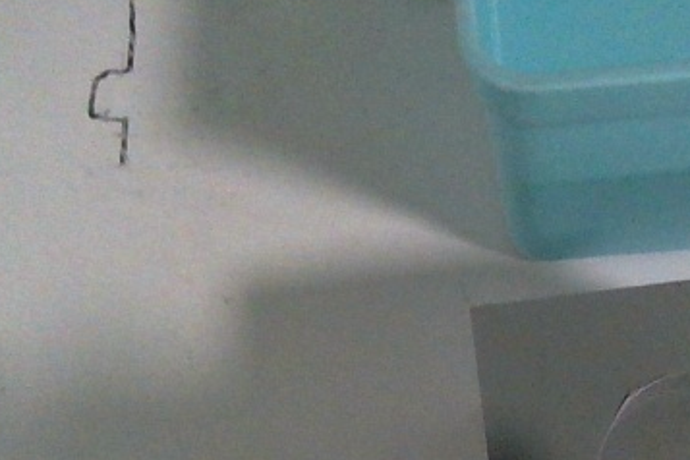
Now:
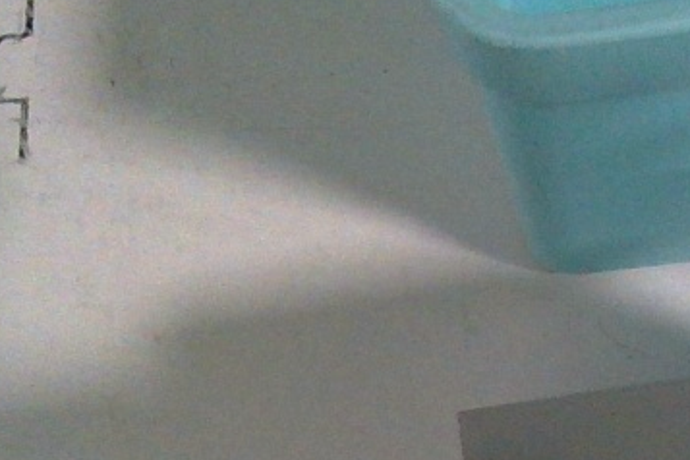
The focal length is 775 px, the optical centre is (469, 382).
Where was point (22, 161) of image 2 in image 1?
[122, 165]
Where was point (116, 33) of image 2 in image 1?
[199, 72]
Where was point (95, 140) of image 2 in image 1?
[181, 151]
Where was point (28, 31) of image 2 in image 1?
[128, 68]
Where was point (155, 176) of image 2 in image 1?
[228, 180]
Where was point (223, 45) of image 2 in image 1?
[282, 84]
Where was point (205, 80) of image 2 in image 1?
[268, 109]
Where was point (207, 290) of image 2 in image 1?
[267, 266]
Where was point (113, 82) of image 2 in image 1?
[196, 108]
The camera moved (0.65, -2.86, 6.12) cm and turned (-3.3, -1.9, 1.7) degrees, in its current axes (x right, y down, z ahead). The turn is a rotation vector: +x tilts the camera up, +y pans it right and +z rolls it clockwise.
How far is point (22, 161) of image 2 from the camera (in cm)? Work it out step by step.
Same point in image 1: (122, 165)
Lens distortion: small
Corrected for the turn = (122, 165) rotated by (3.3, 1.9, -1.7) degrees = (140, 130)
Disparity in x = 140 - 22 = 118 px
Pixels from centre = 140 - 469 = -329 px
Depth = (focal length * move right - pixels from centre * move ahead) / disparity = (775 * 0.65 - (-329) * 6.12) / 118 = (503.75 - (-2013.48)) / 118 = 2517.23 / 118 = 21.3 cm
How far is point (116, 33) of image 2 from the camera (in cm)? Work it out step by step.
Same point in image 1: (199, 72)
Lens distortion: small
Corrected for the turn = (199, 72) rotated by (3.3, 1.9, -1.7) degrees = (211, 31)
Disparity in x = 211 - 116 = 95 px
Pixels from centre = 211 - 469 = -258 px
Depth = (focal length * move right - pixels from centre * move ahead) / disparity = (775 * 0.65 - (-258) * 6.12) / 95 = (503.75 - (-1578.96)) / 95 = 2082.71 / 95 = 21.9 cm
